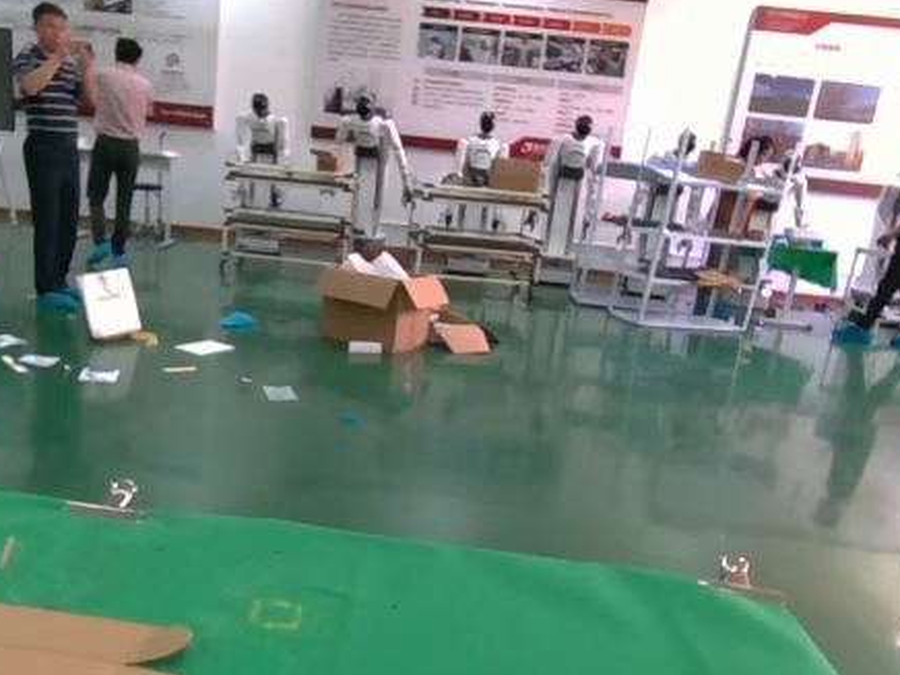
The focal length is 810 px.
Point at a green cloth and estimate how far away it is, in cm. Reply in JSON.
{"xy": [814, 263], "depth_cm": 525.6}
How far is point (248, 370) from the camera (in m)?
3.850
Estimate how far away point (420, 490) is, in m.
2.792
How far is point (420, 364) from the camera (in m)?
4.191
